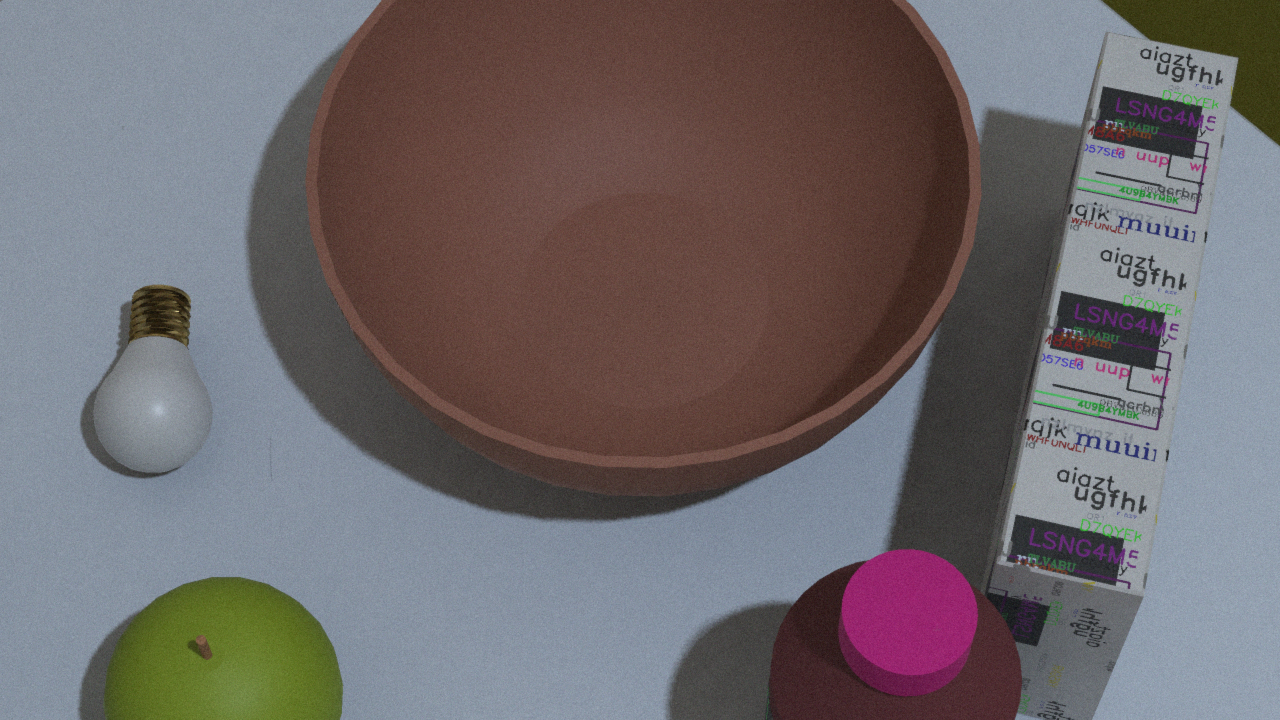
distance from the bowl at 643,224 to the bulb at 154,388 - 151 millimeters.
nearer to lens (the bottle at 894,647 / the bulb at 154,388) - The bottle.
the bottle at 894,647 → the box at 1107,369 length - 108 millimeters.
